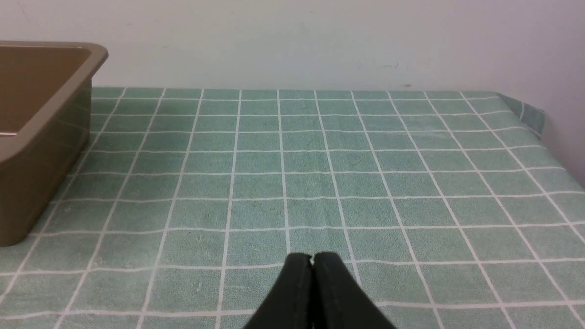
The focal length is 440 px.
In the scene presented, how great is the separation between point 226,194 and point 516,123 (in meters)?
0.375

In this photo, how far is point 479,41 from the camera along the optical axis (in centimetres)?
60.1

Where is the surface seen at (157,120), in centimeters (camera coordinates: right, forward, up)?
(-15.9, 52.5, 5.2)

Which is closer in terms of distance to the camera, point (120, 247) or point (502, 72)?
point (120, 247)

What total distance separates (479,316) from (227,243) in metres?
0.186

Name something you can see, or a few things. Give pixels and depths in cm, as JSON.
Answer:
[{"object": "bin", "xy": [49, 114], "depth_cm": 33.8}]

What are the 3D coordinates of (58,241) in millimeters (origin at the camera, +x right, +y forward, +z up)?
(-181, 346, -59)

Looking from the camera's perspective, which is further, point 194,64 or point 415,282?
point 194,64

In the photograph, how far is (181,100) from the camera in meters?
0.574

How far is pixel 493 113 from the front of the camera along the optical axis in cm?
57.0

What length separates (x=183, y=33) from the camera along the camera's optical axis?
582 mm

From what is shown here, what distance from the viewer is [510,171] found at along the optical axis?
0.456 metres

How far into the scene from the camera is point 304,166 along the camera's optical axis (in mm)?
445

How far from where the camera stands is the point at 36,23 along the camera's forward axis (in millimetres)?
570

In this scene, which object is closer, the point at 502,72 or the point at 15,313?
the point at 15,313

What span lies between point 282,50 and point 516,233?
1.211 feet

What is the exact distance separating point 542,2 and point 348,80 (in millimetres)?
265

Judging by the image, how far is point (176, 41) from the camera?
0.588 metres
